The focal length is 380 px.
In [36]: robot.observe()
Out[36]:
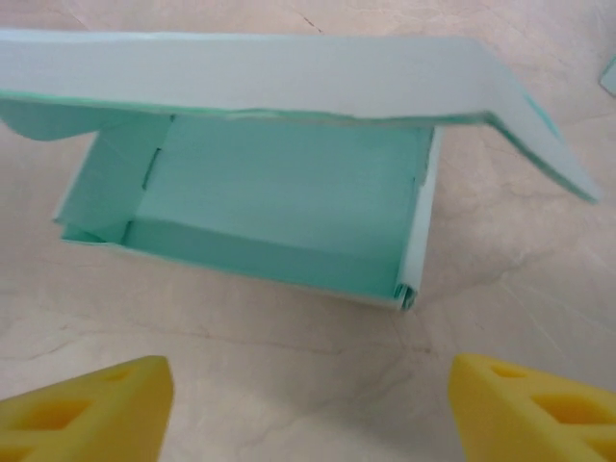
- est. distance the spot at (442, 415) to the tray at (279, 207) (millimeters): 115
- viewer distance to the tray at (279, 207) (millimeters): 190
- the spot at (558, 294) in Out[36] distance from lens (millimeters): 154
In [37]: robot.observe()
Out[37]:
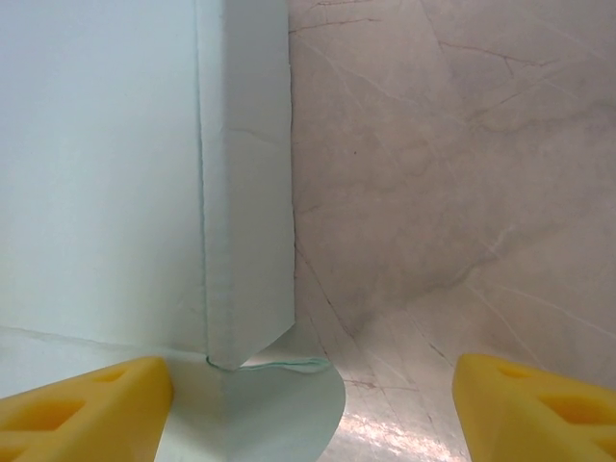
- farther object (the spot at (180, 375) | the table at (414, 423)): table at (414, 423)
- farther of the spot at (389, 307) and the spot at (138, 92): spot at (389, 307)
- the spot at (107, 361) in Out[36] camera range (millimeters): 176
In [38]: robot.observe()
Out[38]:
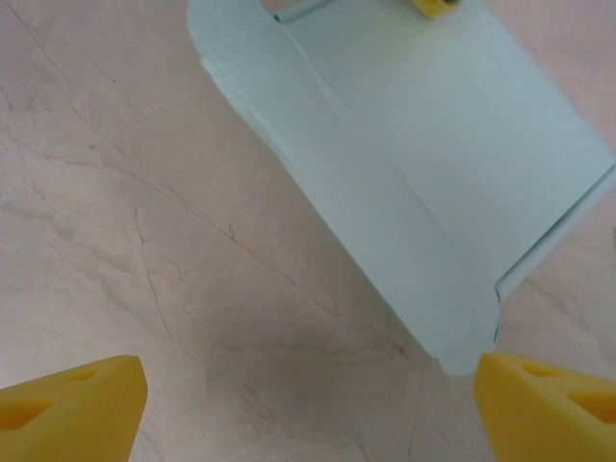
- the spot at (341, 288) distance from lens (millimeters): 181
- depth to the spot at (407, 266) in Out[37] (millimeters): 111
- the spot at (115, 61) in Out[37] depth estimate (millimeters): 95
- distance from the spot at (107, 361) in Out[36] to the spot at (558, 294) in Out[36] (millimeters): 201
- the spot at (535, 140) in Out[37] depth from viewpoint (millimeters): 97
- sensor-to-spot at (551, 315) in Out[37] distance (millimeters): 98
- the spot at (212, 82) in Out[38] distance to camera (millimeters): 192
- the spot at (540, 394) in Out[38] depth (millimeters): 69
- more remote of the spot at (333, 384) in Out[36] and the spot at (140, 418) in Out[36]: spot at (333, 384) in Out[36]
